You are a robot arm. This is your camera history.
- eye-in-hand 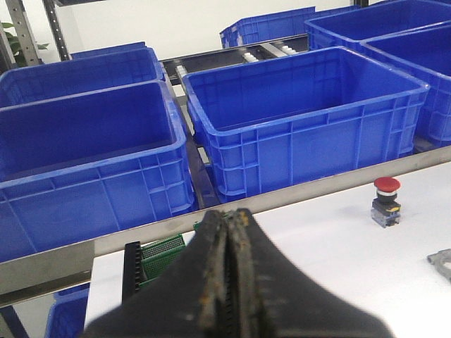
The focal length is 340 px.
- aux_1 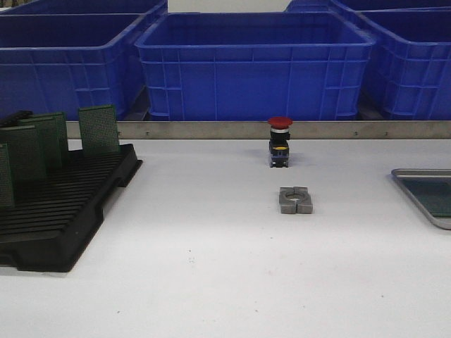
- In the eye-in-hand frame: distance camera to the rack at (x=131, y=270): 42.8 cm
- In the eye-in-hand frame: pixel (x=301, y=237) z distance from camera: 57.6 cm
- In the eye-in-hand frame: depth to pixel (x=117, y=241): 60.9 cm
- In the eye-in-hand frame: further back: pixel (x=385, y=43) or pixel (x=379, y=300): Pixel (x=385, y=43)
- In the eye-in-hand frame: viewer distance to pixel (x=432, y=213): 58.7 cm
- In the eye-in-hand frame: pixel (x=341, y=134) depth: 63.8 cm
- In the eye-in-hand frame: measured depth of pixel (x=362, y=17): 118.6 cm
